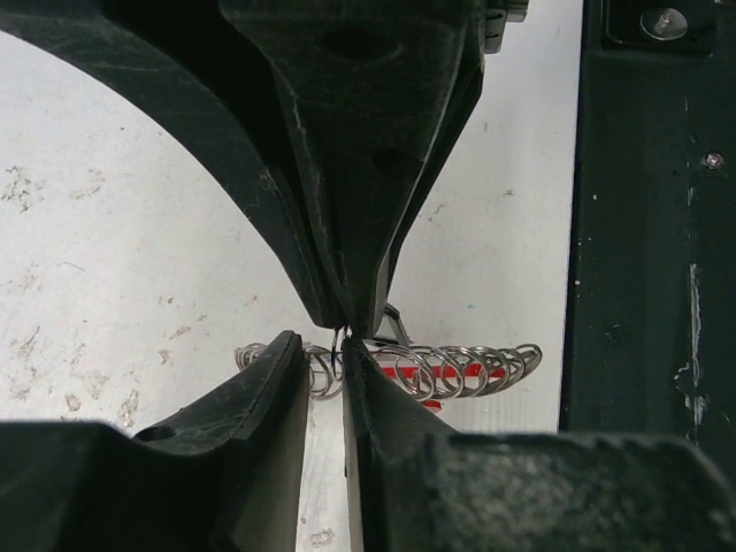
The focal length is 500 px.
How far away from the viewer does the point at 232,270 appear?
0.29 meters

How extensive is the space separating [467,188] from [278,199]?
23.4 centimetres

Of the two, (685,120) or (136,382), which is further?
(685,120)

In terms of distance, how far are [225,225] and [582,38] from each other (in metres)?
0.28

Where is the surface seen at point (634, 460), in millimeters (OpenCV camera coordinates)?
(17, 12, 33)

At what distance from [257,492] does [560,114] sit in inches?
12.82

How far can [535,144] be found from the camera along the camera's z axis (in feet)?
1.06

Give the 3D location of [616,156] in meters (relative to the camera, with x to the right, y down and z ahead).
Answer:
(0.154, -0.074, 0.319)

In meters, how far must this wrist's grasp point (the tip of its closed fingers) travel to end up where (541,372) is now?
0.17

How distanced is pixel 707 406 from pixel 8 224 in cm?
41.9

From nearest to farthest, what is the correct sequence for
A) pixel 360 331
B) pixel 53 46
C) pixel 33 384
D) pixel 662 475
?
pixel 662 475, pixel 53 46, pixel 360 331, pixel 33 384

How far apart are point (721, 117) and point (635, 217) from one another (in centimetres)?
9.5

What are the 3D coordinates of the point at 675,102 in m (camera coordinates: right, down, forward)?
(0.198, -0.111, 0.331)

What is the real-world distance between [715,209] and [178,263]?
32.0cm

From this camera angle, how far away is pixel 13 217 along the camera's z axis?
305 millimetres

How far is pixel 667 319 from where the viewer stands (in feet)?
0.92

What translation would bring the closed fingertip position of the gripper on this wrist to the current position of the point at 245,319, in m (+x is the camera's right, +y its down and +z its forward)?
(-0.056, 0.006, 0.133)

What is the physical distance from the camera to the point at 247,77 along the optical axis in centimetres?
7.2

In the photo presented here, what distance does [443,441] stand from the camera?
0.03 metres

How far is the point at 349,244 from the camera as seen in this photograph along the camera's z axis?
10.3 cm

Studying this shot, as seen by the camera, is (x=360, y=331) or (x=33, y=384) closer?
(x=360, y=331)

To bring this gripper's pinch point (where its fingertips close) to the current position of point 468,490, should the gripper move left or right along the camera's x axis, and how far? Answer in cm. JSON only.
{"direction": "right", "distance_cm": 2.1}

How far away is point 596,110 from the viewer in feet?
1.09

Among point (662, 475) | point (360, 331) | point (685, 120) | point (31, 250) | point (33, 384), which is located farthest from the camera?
point (685, 120)

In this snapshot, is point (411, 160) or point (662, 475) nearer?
point (662, 475)

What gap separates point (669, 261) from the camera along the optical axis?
293mm

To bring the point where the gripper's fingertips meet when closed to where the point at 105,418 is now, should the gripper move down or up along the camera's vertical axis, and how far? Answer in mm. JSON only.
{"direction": "down", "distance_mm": 59}
